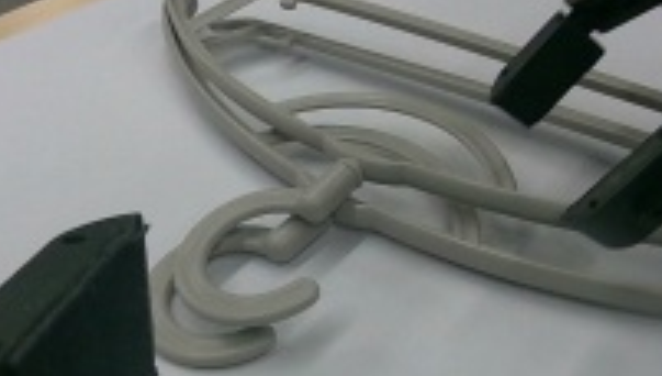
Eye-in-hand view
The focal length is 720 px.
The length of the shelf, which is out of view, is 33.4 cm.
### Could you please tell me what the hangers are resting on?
The hangers are resting on a white surface.

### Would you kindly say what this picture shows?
It shows grey plastic hangers lying on a white surface, with dark gripper parts at the edges of the view.

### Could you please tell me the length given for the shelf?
The length given for the shelf is 33.4 cm.

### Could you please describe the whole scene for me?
A pair of grey plastic hangers lies on a pale, flat surface, with their curved hooks towards the lower left. Dark parts that look like a gripper reach in from the lower left and the right. A strip of light brown is visible in the top left corner.

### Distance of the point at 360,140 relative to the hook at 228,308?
11.1 cm

